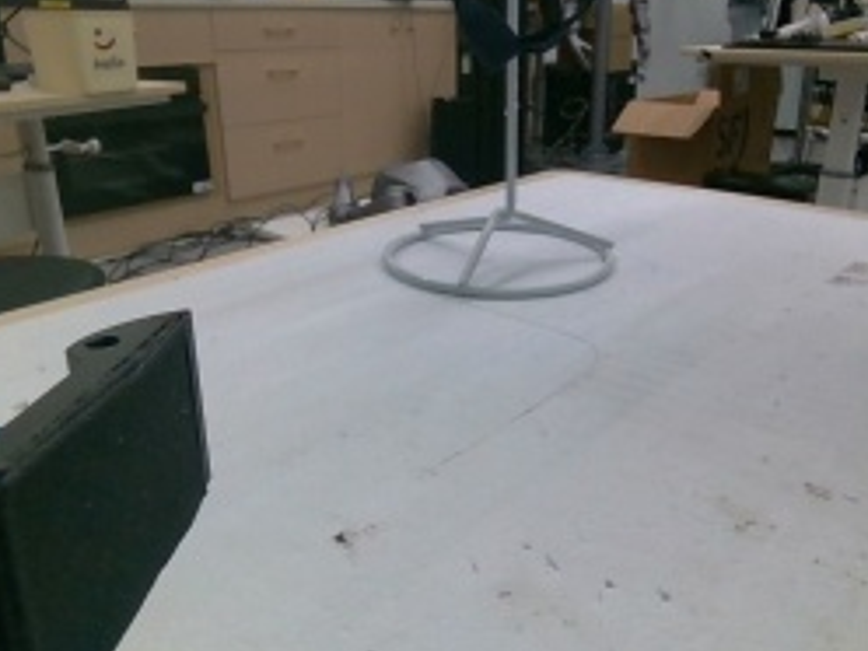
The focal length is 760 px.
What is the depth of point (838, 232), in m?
0.517
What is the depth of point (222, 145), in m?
2.825
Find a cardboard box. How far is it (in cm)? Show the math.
Location: (666, 127)
Edge pixels: (628, 138), (719, 138)
Size in pixels = 719 - 628 = 91 px
True size: about 27.4 cm
Depth = focal length * true size / size in pixels = 760 * 27.4 / 91 = 228.8 cm
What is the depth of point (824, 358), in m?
0.329
